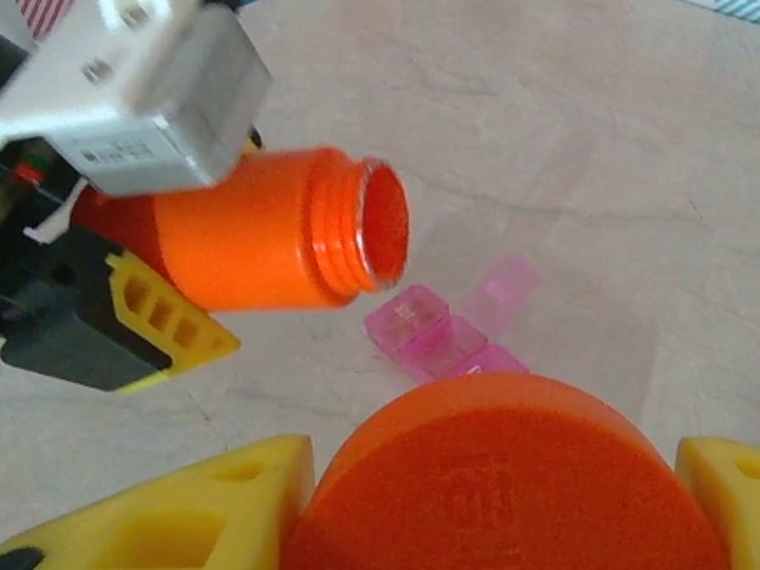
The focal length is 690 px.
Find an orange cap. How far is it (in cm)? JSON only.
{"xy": [495, 502], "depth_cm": 6.9}
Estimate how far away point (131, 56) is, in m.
0.154
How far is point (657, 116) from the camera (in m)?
0.511
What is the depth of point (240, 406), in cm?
34.3
